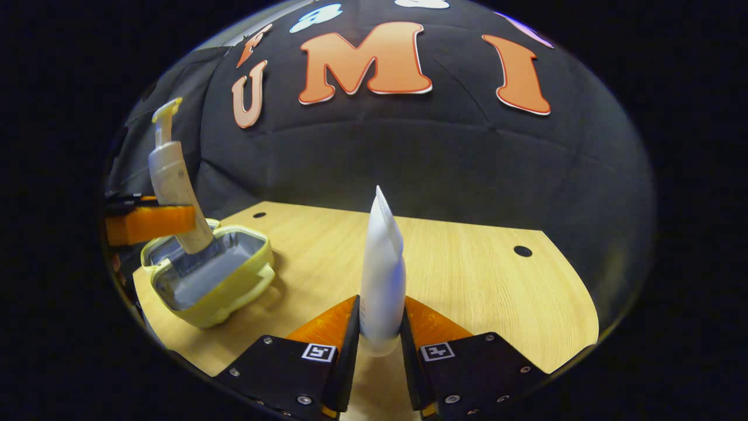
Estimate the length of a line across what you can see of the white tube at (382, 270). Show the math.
Physical size: about 2.2 cm
Edges: (363, 270), (405, 272)
Apparent size = sqrt((405 - 363)^2 + (272 - 270)^2) = 42 px
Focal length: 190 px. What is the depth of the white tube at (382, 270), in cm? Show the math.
Depth = focal length * physical size / apparent size = 190 * 2.2 / 42 = 10.0 cm
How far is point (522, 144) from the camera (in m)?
0.320
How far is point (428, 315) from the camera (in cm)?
10.5
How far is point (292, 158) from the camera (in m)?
0.546
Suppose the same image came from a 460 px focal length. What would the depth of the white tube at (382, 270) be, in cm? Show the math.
Depth = focal length * physical size / apparent size = 460 * 2.2 / 42 = 24.1 cm
